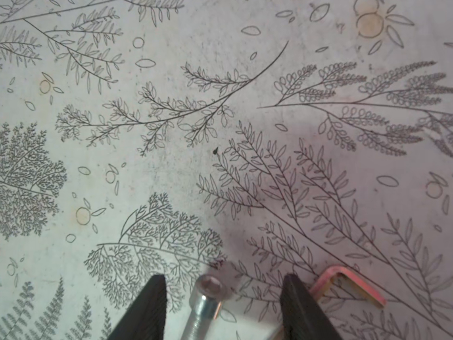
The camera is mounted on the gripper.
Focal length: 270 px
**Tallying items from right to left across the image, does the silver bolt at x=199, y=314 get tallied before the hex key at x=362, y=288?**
no

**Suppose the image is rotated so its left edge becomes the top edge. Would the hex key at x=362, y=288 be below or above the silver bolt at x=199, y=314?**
below

